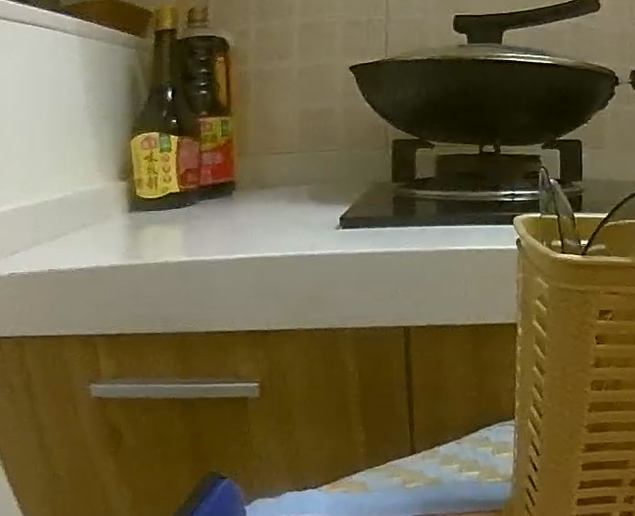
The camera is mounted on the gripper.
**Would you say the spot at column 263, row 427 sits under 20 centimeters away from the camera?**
No

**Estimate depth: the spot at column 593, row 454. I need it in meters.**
About 0.172 meters from the camera.

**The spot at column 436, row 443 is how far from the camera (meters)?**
It's roughly 0.393 meters from the lens.

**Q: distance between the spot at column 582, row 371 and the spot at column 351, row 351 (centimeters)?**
That's roughly 23.0 centimeters.

